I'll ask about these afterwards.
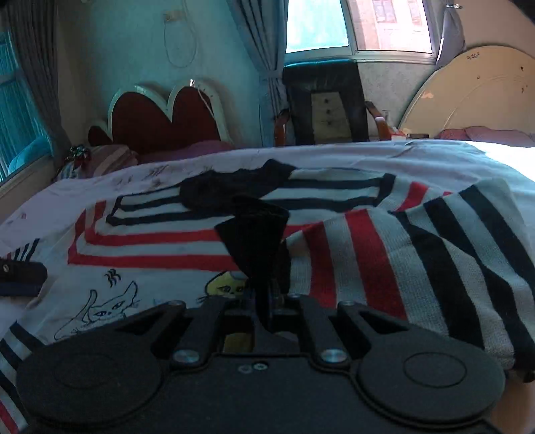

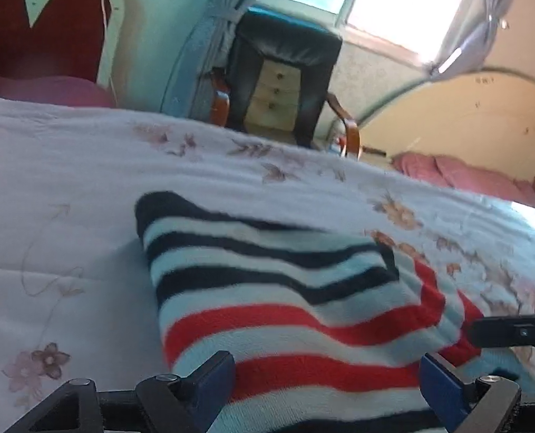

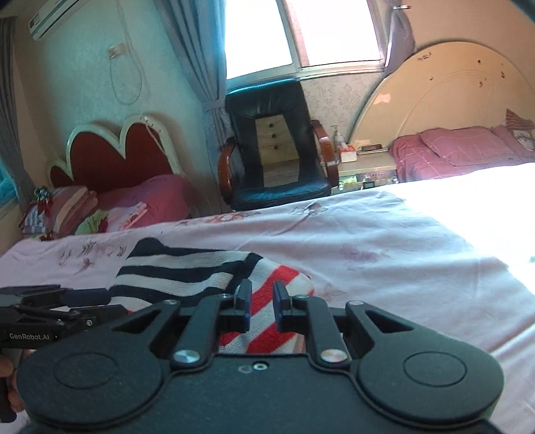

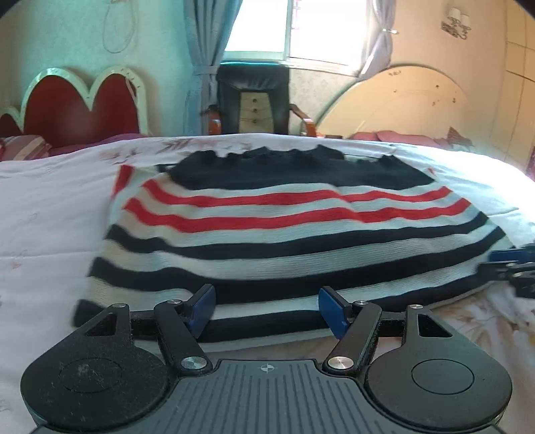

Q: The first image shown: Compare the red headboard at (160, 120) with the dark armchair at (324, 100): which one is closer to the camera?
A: the dark armchair
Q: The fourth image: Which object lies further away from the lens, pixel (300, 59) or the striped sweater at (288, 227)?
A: pixel (300, 59)
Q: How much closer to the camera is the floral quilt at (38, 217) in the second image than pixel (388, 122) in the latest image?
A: 4.5 ft
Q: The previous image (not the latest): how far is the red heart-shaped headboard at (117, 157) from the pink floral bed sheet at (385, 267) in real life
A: 6.2 ft
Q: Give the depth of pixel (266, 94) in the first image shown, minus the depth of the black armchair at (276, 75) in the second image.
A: -0.7 ft
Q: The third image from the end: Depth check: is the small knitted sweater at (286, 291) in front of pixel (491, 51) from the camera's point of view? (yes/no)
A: yes
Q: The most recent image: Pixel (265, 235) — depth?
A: 0.7 ft
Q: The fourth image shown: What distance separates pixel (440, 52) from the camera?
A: 4.2 ft
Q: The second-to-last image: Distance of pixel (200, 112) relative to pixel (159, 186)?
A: 1.8 ft
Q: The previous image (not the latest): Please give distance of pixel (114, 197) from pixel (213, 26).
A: 4.3 ft
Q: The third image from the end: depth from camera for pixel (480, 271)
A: 1.4 ft
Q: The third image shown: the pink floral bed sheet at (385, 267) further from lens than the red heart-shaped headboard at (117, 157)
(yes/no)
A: no
